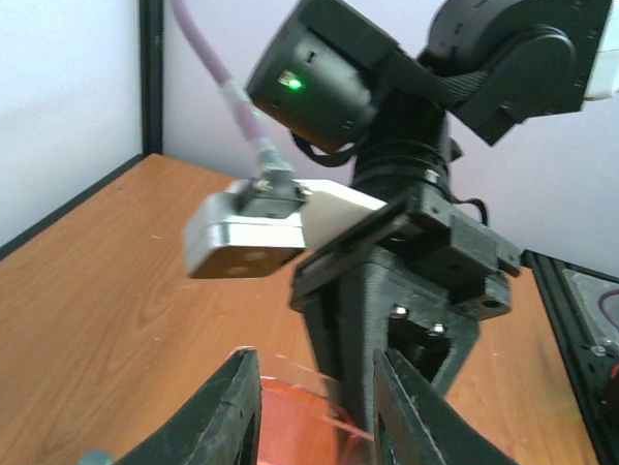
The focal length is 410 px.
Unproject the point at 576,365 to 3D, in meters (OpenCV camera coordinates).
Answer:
(0.347, 0.173, 0.521)

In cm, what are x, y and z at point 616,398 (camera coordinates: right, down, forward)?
(34.6, 18.7, 45.2)

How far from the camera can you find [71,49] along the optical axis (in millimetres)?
534

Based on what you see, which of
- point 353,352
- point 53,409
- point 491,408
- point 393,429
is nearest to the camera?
point 393,429

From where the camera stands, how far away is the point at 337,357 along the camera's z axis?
17.1 cm

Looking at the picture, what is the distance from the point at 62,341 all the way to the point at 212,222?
355 mm

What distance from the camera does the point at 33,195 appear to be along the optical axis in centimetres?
54.5

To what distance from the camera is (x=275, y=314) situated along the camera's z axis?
495 millimetres

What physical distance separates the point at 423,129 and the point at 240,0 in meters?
0.531

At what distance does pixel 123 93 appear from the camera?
0.672 meters

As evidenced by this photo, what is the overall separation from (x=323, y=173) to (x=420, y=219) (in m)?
0.588

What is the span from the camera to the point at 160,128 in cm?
77.0

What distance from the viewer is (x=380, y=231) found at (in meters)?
0.170

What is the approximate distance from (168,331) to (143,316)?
0.036m

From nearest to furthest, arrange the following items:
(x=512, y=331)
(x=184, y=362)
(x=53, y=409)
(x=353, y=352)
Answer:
(x=353, y=352)
(x=53, y=409)
(x=184, y=362)
(x=512, y=331)

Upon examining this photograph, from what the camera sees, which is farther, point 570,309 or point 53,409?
point 570,309

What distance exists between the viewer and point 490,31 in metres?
0.184

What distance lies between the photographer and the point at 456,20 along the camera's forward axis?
0.693 ft

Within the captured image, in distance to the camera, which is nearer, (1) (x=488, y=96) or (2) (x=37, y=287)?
(1) (x=488, y=96)

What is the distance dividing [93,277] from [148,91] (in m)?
0.385

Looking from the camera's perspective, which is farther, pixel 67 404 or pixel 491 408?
pixel 491 408

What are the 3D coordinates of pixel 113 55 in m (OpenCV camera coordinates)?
(-0.304, -0.275, 0.618)

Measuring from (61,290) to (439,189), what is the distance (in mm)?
439
